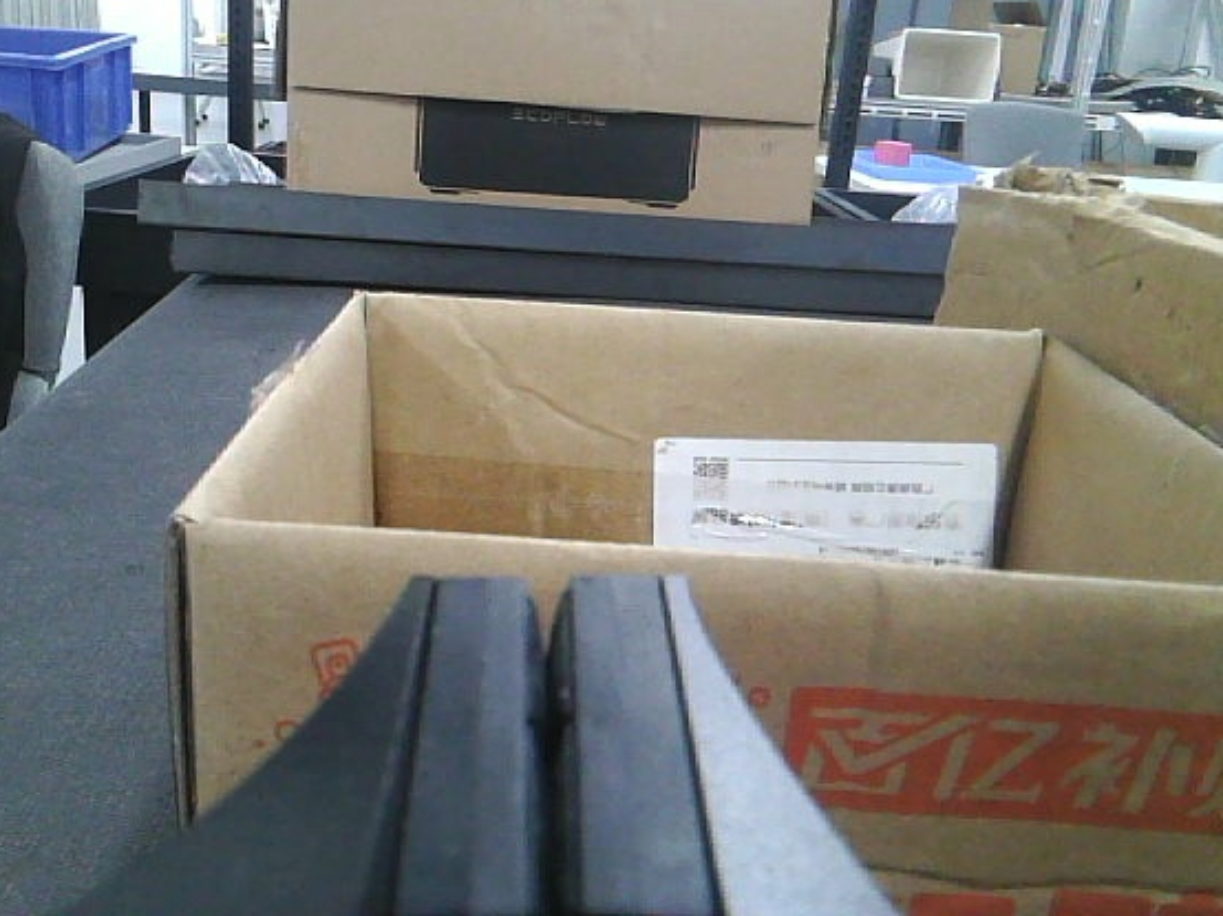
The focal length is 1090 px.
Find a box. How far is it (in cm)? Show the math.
Location: (466, 71)
Edge pixels: (286, 59), (821, 98)
Span in pixels = √((821 - 286)² + (98 - 59)²) = 536 px
Actual span ≈ 46.8 cm
Distance from the camera = focal length × actual span / span in pixels = 1090 × 46.8 / 536 = 95.2 cm
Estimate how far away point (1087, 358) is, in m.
0.32
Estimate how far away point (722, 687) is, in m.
0.09
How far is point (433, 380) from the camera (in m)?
0.34
